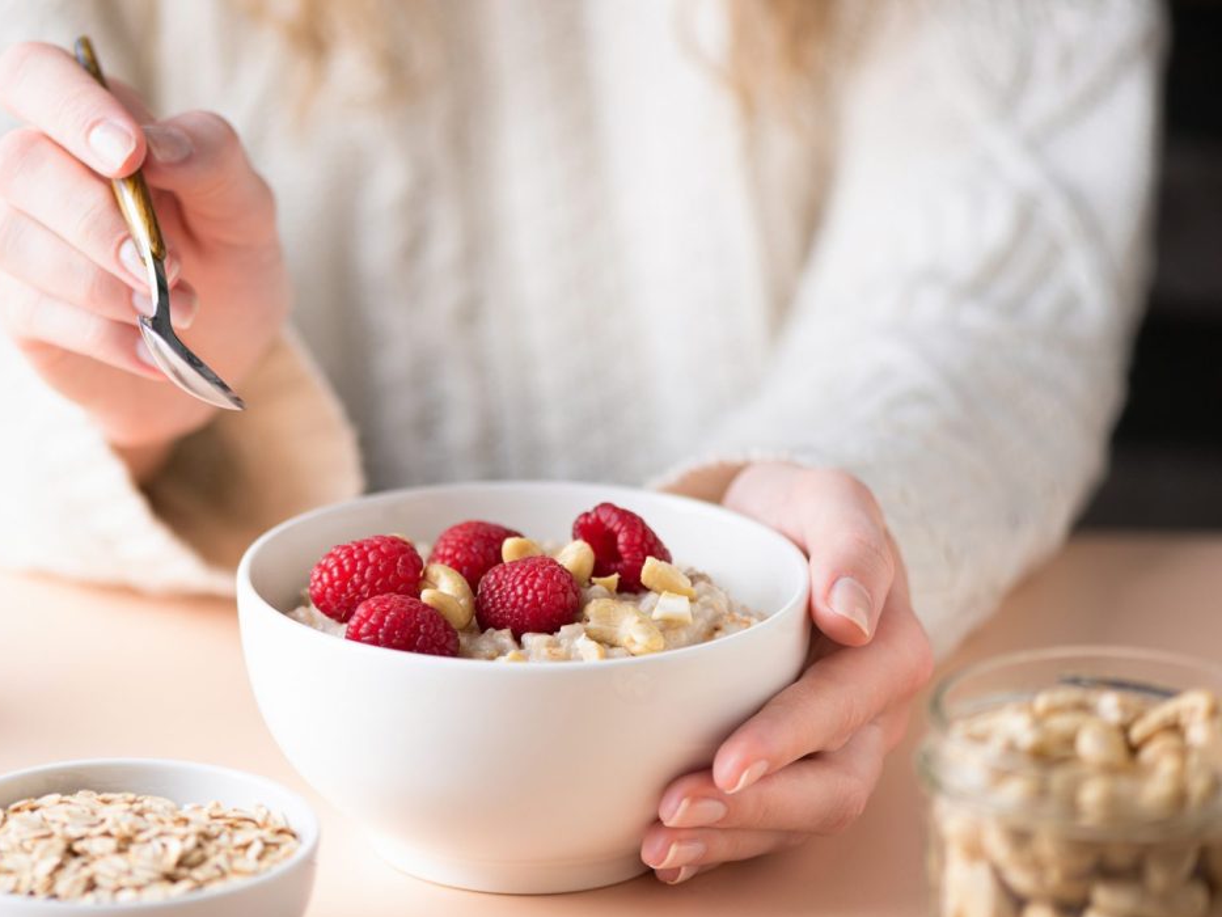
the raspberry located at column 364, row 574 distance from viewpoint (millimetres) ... 655
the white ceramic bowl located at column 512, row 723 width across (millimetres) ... 136
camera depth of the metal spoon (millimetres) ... 694
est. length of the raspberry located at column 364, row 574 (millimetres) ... 31
